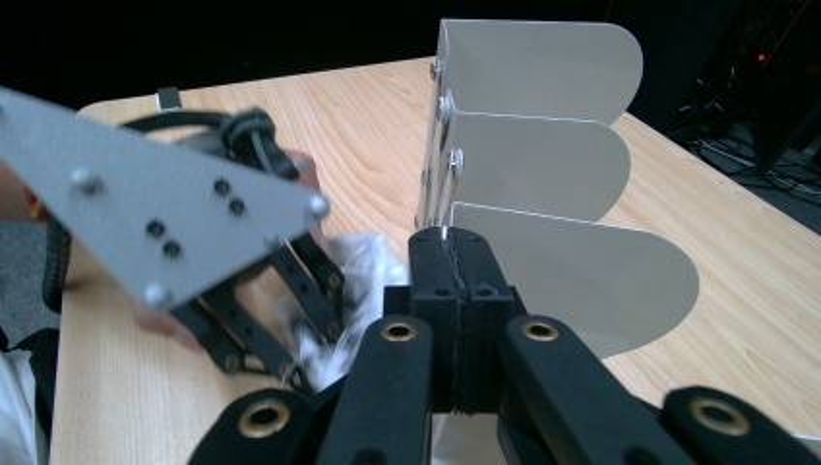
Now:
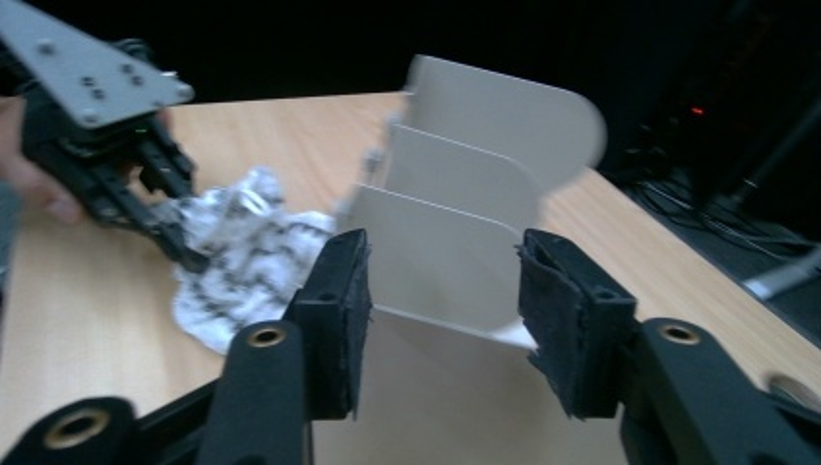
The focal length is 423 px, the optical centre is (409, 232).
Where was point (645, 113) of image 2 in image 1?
[699, 65]
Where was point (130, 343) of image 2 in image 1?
hidden
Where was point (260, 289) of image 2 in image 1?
hidden
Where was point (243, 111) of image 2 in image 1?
[271, 87]
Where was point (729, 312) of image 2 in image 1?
[803, 262]
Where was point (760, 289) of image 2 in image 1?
out of view
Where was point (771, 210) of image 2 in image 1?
out of view
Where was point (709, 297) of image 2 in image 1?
[778, 246]
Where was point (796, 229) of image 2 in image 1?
out of view
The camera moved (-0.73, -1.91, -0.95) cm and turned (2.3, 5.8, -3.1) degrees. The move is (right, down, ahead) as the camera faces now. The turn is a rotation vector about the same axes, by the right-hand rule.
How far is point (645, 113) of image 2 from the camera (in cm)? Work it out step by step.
Same point in image 1: (699, 65)
Lens distortion: small
Corrected for the turn = (699, 65) rotated by (-2.3, -5.8, 3.1) degrees = (644, 107)
Parallax in y = 107 - 113 = -6 px, too small to triangulate
Estimated depth ~ 149.1 cm
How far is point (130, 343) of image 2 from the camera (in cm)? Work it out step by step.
Same point in image 1: hidden, so can't triangulate
Estimated depth ~ 27.2 cm
